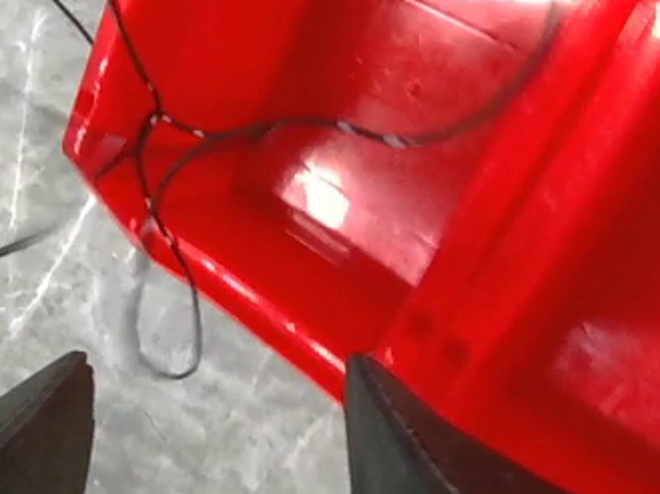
- I need the distance between the fingertips and the red tray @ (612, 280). Use centimeters.
- Around 13.0cm to the red tray.
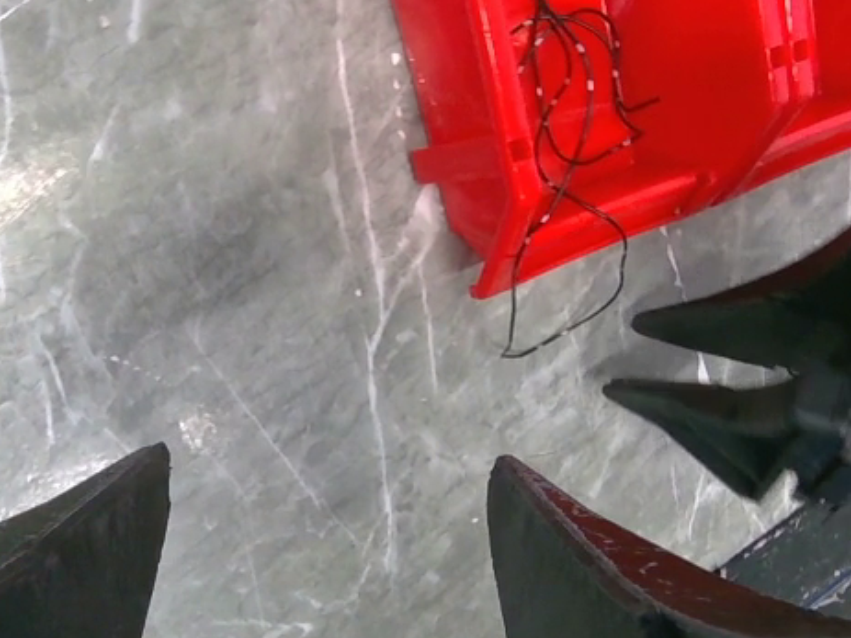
- I need the distance between the fingertips and the red tray @ (782, 52). Use centimeters.
- Around 23.6cm to the red tray @ (782, 52).
